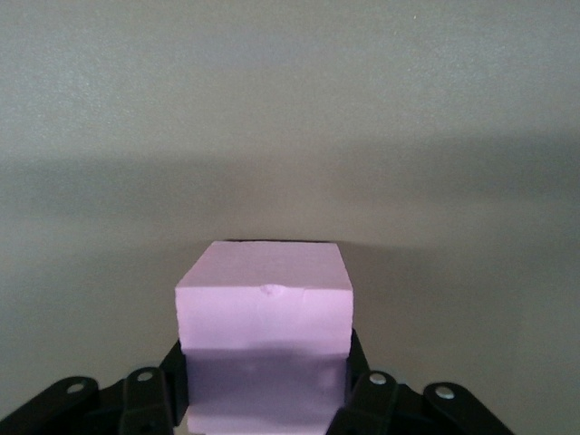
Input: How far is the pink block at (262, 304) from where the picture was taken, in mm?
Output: About 118 mm
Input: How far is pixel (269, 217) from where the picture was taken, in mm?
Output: About 179 mm
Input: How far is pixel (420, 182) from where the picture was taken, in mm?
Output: About 174 mm
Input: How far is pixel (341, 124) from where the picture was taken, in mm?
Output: About 167 mm
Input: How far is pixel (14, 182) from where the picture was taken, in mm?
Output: About 175 mm
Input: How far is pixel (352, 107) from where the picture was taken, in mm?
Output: About 165 mm
